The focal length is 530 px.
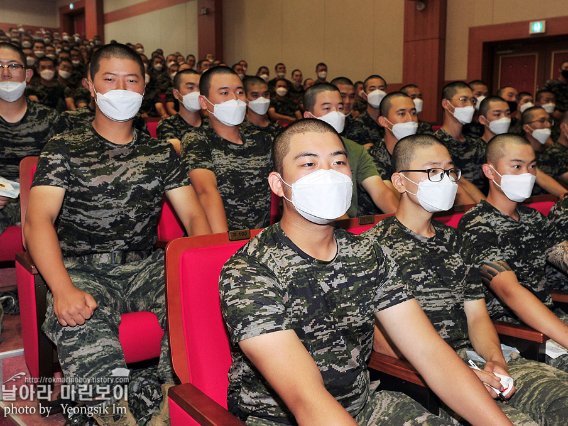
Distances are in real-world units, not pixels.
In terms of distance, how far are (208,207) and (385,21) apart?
724cm

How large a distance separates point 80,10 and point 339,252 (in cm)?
1836

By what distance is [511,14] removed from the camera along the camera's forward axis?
23.8 feet

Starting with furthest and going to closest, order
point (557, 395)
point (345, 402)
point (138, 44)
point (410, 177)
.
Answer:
point (138, 44) > point (410, 177) > point (557, 395) > point (345, 402)

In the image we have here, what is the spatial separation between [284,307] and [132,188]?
43.1 inches

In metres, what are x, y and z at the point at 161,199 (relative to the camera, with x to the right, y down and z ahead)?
(-0.49, -0.05, 2.15)

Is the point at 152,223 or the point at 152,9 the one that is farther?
the point at 152,9

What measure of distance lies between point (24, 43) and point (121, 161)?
9.44m

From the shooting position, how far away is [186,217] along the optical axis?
2140 mm

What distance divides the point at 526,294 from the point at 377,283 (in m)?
0.91

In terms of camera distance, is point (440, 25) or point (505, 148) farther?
point (440, 25)

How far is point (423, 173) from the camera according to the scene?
1881 millimetres

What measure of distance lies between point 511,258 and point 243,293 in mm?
1434

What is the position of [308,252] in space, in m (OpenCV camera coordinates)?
(0.06, 0.10, 1.31)

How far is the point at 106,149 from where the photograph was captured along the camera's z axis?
6.81 feet

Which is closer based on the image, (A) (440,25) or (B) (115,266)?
(B) (115,266)

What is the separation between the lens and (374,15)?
878 centimetres

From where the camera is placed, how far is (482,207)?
2225 millimetres

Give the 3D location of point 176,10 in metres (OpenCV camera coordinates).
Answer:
(-2.59, -4.86, 12.79)

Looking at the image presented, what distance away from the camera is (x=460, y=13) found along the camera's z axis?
775cm

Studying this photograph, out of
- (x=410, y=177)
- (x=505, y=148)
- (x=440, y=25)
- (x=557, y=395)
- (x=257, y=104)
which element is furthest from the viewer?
(x=440, y=25)

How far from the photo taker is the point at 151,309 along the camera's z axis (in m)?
2.06

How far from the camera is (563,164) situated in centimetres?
416
